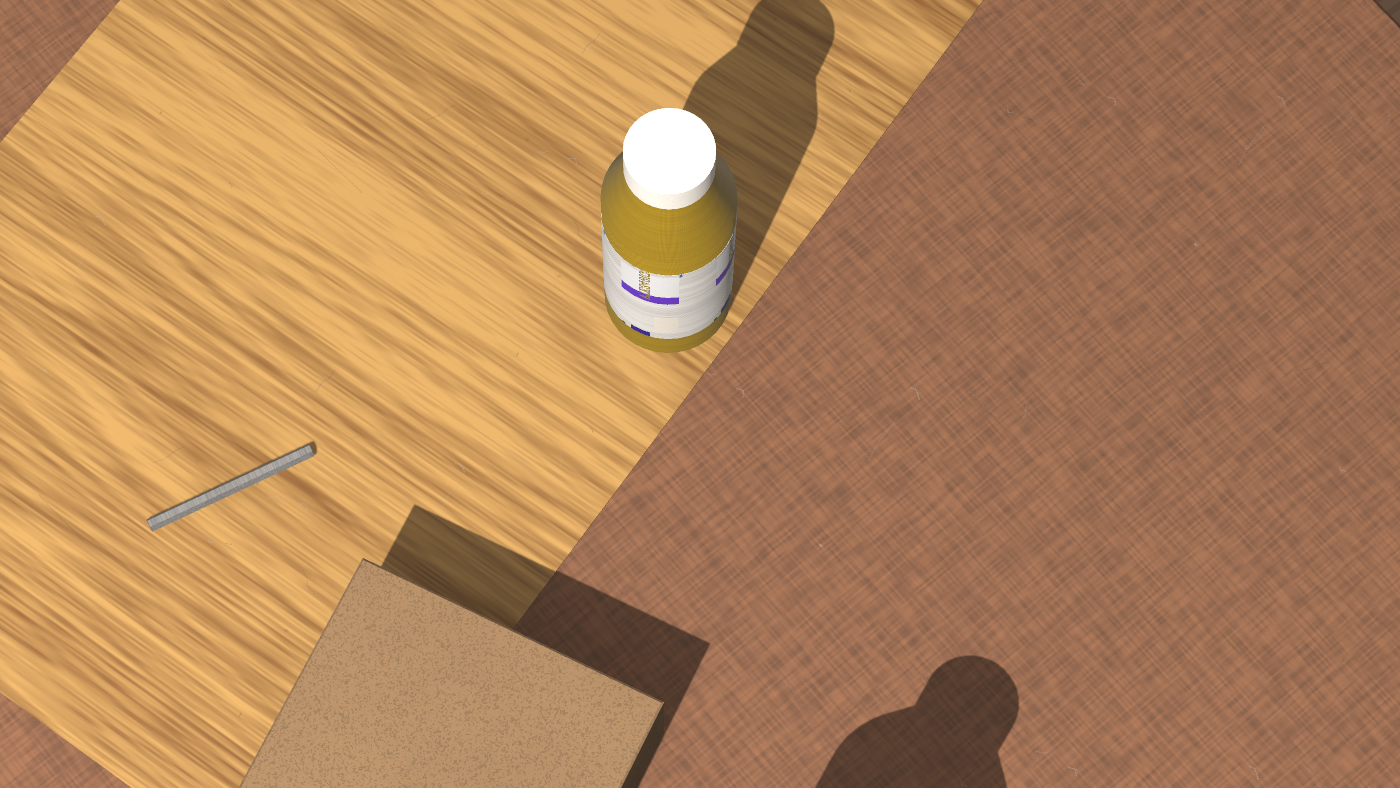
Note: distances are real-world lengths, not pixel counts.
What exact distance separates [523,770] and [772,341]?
0.634 feet

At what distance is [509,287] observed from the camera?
3.962 ft

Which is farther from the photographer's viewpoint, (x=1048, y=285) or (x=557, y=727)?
(x=1048, y=285)

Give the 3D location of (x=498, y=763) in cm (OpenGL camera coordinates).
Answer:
(-6.6, -12.1, -110.2)

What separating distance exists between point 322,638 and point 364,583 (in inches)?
0.91

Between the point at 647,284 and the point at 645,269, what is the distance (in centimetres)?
1.3

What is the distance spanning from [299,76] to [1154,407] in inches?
13.07

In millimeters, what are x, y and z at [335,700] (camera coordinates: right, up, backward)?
(-120, -101, -1108)

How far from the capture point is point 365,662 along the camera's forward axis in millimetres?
1113

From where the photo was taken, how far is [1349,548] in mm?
1182

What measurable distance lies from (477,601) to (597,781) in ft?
0.323

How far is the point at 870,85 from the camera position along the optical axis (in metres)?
1.235

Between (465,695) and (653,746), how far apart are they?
7.2 centimetres

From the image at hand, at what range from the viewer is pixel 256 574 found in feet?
3.847

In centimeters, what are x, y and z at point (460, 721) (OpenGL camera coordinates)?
(-7.8, -10.7, -110.7)

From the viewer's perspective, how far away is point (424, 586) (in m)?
1.172

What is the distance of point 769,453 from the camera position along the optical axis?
1.190m

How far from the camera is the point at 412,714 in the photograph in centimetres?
110.7

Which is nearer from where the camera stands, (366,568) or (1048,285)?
(366,568)

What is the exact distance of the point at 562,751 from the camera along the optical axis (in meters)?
1.104

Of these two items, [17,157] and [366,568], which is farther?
[17,157]
